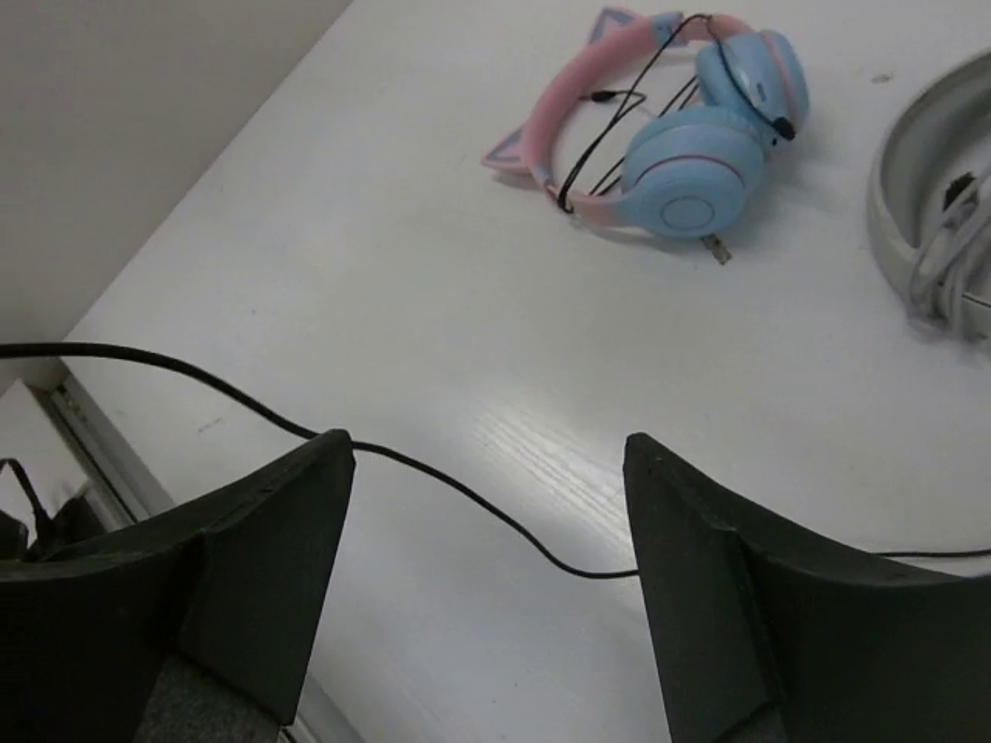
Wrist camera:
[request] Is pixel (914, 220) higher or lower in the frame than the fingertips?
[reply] higher
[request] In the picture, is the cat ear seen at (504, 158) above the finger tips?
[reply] yes
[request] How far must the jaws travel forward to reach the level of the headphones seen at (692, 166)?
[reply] 23.8 centimeters
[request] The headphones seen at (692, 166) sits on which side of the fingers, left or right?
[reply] right
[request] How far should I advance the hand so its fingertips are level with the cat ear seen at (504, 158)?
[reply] 35.3 centimeters
